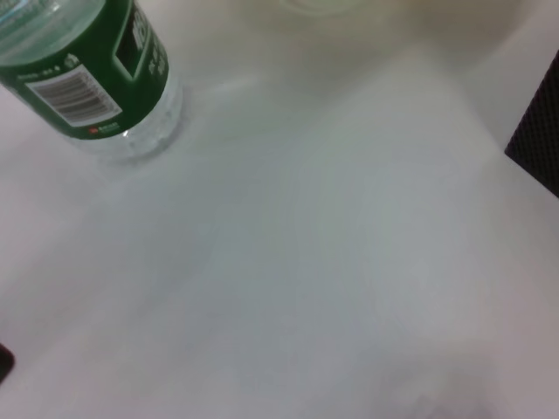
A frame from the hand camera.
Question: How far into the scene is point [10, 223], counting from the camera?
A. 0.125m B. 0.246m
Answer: B

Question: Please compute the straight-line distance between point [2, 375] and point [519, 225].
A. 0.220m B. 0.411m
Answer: A

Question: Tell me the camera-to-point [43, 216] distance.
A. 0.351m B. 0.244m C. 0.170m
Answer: B

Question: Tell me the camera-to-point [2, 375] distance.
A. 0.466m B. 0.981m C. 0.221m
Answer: C

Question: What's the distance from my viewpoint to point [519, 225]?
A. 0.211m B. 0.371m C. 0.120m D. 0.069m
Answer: A

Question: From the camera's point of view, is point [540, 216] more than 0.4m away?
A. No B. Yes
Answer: A

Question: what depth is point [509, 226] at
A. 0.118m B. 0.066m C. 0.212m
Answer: C

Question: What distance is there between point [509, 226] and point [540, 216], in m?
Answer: 0.012m

